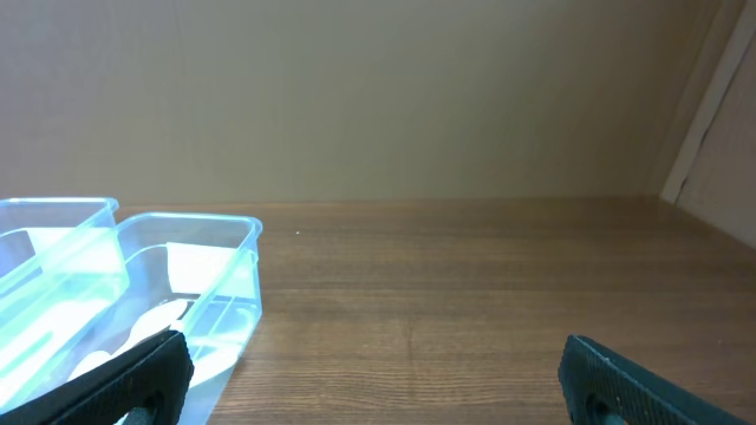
the container at (174, 260) z distance from camera:
37.8 centimetres
fingertip-to-container at (174, 260) lateral offset:
left: 20.0 centimetres
the spoon at (158, 318) left or right of hand:
left
the spoon at (158, 318) forward distance from tips along the tool axis:
21.6 centimetres
